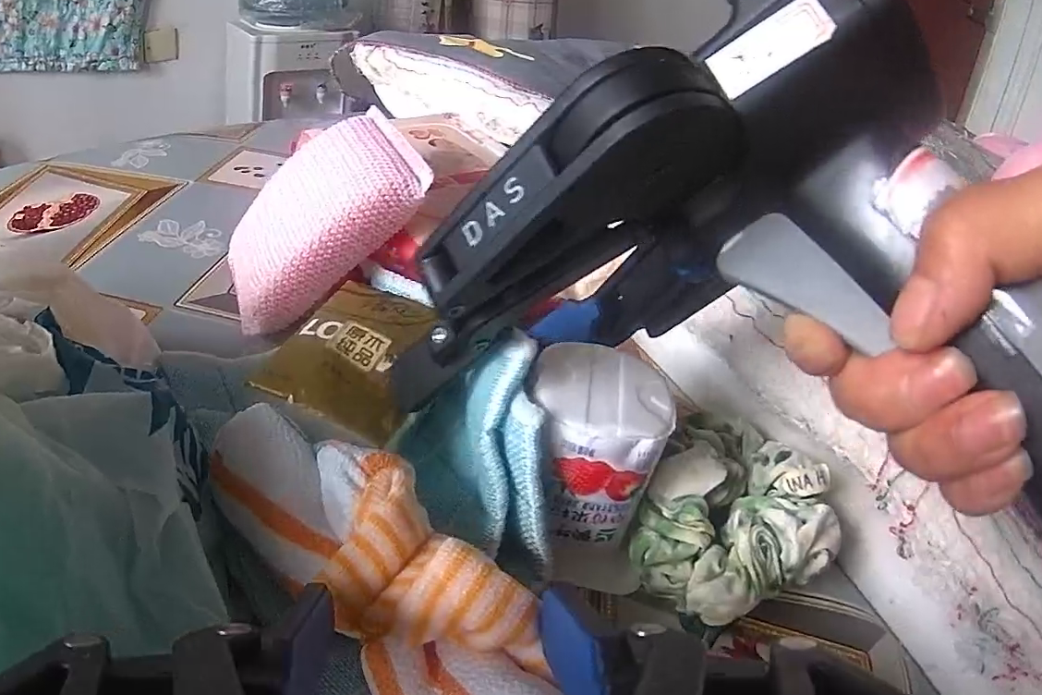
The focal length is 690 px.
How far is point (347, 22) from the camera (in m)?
1.395
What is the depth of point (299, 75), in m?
1.412
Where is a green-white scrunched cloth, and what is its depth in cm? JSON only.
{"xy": [734, 518], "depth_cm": 21.4}
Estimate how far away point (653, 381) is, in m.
0.214
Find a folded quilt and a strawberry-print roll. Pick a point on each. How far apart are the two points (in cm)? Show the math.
Folded quilt: pixel (985, 592), depth ≈ 20.1 cm
Strawberry-print roll: pixel (600, 434), depth ≈ 19.7 cm
Offset in the image plane ≈ 17.5 cm
Depth offset = 20.1 - 19.7 = 0.4 cm
Total distance = sqrt(offset in the image plane^2 + depth offset^2) = sqrt(17.5^2 + 0.4^2) = 17.5 cm
